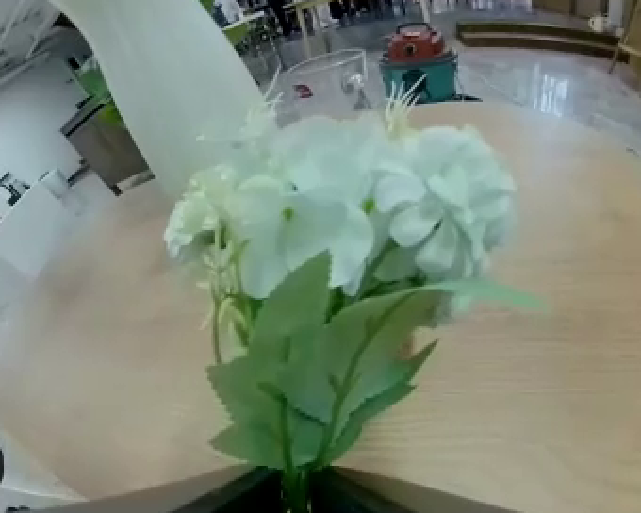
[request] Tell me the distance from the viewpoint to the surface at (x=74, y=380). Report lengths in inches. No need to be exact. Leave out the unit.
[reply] 8
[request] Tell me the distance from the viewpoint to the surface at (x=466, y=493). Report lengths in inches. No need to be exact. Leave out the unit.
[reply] 4
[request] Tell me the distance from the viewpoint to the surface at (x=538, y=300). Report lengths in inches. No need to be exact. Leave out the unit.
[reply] 6
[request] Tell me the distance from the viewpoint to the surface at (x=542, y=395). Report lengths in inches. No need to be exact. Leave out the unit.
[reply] 4
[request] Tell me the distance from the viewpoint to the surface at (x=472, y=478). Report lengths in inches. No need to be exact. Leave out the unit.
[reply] 4
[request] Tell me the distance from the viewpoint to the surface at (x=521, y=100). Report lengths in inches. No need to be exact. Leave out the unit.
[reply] 54
